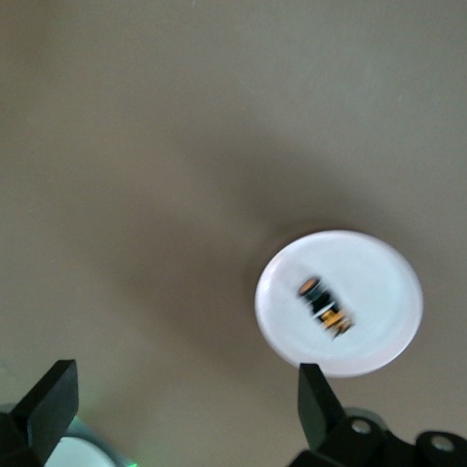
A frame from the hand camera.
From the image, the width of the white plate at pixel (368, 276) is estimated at 18.8 cm.
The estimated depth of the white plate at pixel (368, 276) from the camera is 43.4 cm.
